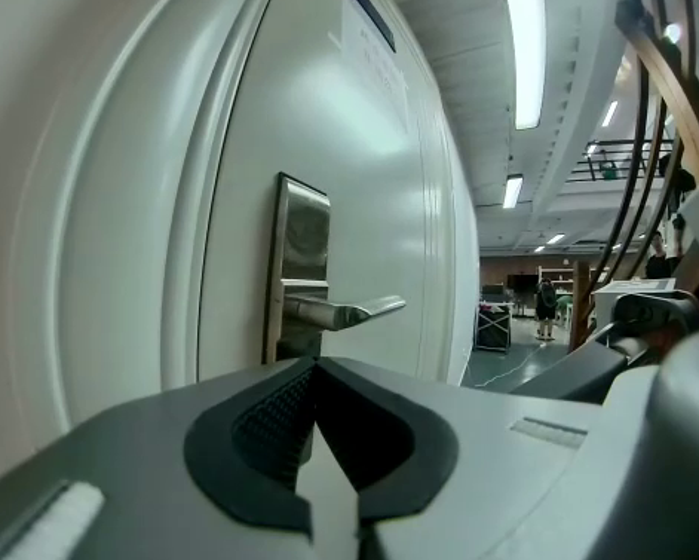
### what's the gap in depth from point (313, 132) to point (450, 199)
Options: 66.5 cm | 34.5 cm
66.5 cm

### what's the gap in depth from the plate at (302, 259) to point (336, 159)
Options: 2.6 cm | 9.8 cm | 5.1 cm | 19.1 cm
5.1 cm

### what's the gap in depth from point (208, 378) to point (343, 52)
Options: 11.6 cm | 22.7 cm | 3.1 cm | 6.0 cm
11.6 cm

### How far are the plate at (302, 259) and point (208, 378) from each other?
Options: 12.7 cm | 6.9 cm
12.7 cm

### How far is point (291, 235) from me, looking through this camera?
Options: 19.3 cm | 34.6 cm
19.3 cm

### How far are point (450, 199) and point (310, 260) from each other?
Options: 87.1 cm | 45.8 cm
87.1 cm

